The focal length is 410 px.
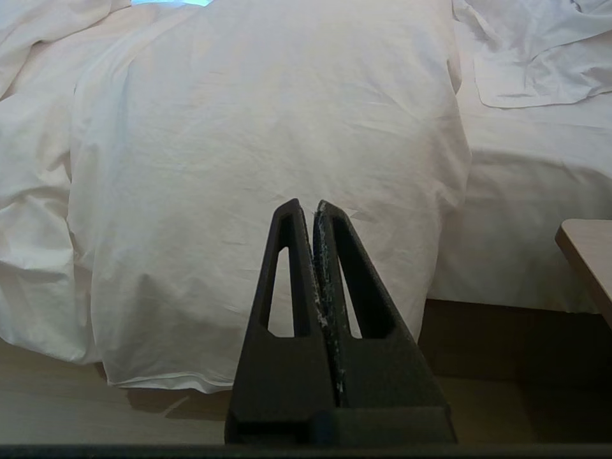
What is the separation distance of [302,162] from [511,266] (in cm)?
33.9

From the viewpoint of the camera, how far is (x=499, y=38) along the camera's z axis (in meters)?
0.674

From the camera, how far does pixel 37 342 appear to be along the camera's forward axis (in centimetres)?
47.2

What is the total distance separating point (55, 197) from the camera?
47.6cm

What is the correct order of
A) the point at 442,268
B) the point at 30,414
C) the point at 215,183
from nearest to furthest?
the point at 215,183
the point at 442,268
the point at 30,414

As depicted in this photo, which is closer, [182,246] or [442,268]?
[182,246]

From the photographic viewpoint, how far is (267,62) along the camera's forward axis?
44.8 centimetres

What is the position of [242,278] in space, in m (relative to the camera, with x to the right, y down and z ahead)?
(-0.066, 0.051, 0.421)

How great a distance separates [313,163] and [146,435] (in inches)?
25.04

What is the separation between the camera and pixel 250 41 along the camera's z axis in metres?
0.468

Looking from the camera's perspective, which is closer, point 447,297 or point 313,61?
point 313,61

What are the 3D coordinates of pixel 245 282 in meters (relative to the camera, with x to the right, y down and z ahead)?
(-0.062, 0.055, 0.421)

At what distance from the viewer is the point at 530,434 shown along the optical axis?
80.4 cm

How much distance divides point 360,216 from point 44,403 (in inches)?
30.65

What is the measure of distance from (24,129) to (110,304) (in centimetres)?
23.1

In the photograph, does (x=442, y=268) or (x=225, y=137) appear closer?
(x=225, y=137)

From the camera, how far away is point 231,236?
419mm

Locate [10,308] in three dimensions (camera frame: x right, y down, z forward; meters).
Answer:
(-0.333, 0.089, 0.442)

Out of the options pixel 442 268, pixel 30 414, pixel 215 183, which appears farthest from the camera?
pixel 30 414

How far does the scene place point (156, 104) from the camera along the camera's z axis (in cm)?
44.1

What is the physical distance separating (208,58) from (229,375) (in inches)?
15.11

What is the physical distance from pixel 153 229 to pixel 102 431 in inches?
21.51

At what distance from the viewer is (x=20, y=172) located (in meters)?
0.455
